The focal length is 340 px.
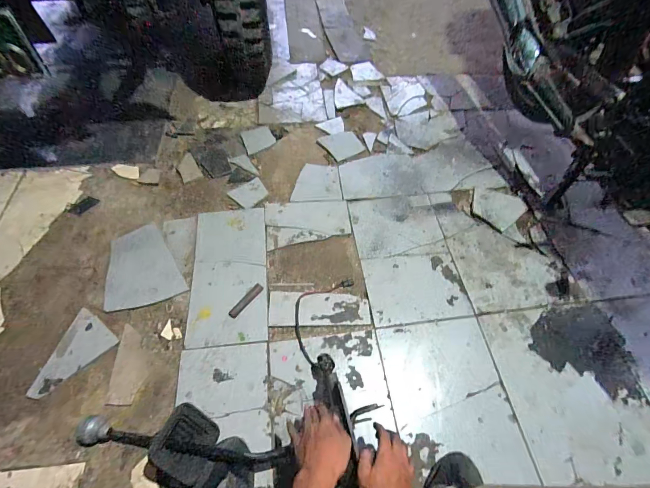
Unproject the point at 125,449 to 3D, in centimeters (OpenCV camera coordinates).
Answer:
(-38.8, 39.9, 66.0)

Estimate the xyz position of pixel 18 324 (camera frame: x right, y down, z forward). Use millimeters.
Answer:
(-696, 184, 772)

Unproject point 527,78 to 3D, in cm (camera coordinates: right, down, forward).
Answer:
(51.1, -41.7, 85.5)

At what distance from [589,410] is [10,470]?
3.686ft

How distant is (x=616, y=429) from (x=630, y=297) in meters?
0.317

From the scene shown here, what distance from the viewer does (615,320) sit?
79.4cm

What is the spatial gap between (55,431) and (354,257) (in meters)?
0.731

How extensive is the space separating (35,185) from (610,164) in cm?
144.8

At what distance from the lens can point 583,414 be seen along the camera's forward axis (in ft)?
2.254

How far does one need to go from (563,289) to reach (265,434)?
2.533ft

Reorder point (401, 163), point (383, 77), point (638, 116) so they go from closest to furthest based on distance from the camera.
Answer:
1. point (638, 116)
2. point (401, 163)
3. point (383, 77)

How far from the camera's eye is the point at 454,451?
65.3 centimetres

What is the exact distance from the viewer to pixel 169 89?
1182mm

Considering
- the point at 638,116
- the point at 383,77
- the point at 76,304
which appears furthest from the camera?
the point at 383,77

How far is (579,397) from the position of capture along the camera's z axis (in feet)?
2.313

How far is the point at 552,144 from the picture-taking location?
1114mm

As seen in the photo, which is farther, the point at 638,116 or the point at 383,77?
the point at 383,77

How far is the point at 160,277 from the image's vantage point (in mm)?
842

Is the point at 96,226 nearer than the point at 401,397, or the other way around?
the point at 401,397

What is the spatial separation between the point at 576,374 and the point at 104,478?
3.165ft

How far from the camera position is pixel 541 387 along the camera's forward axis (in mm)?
719

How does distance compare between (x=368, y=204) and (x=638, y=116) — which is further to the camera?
(x=368, y=204)

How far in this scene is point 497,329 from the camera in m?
0.789
